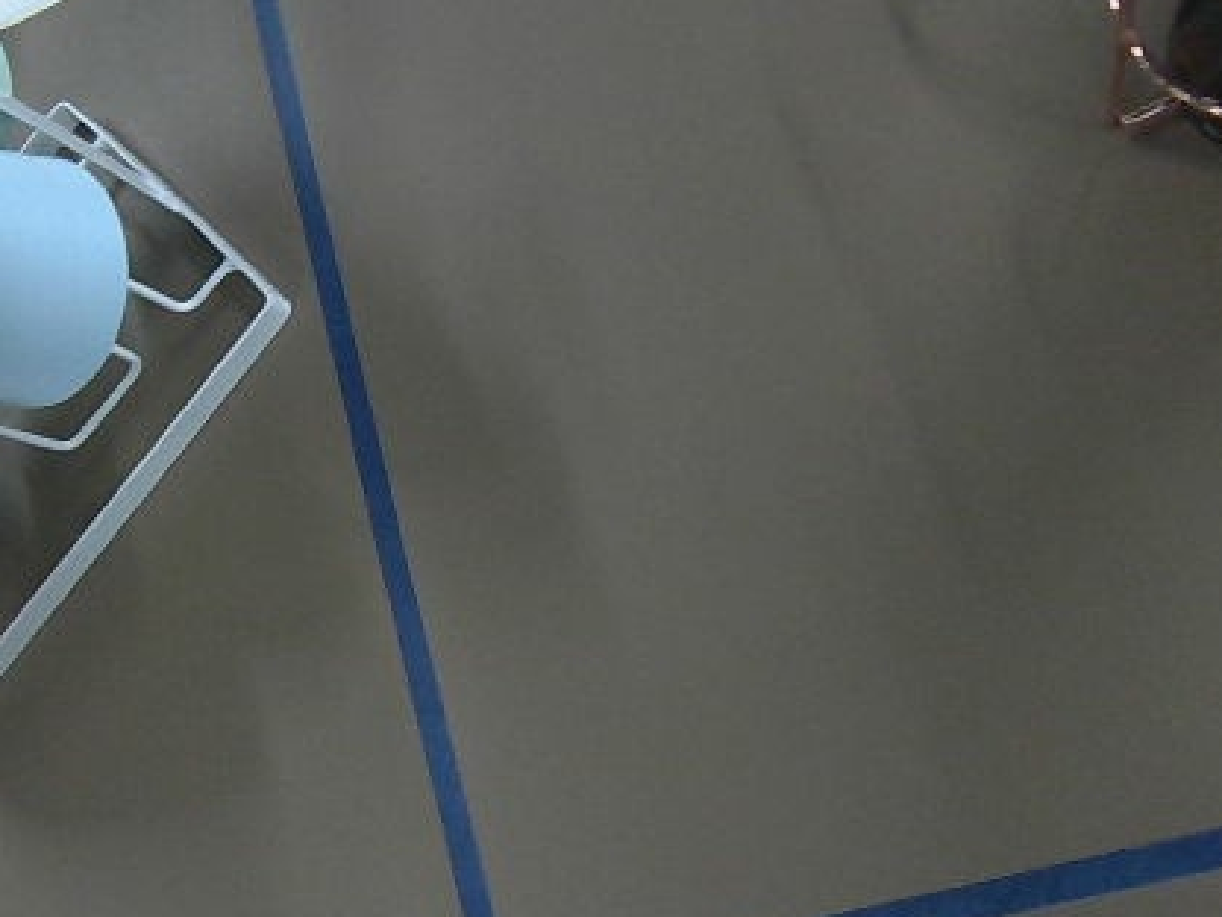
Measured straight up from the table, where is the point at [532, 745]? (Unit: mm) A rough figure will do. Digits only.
0
